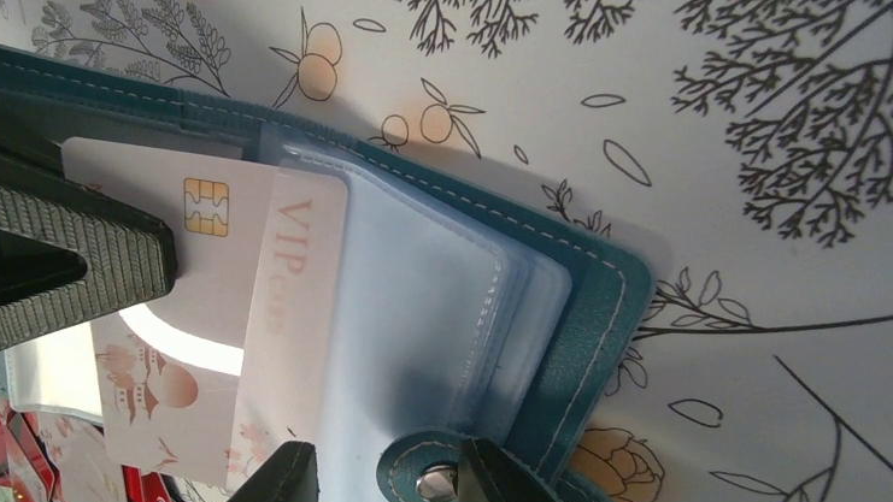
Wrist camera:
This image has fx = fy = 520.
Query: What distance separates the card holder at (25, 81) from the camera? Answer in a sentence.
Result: I'd say 10.9 centimetres.
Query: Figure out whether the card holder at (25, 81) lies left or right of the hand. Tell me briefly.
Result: Looks like left.
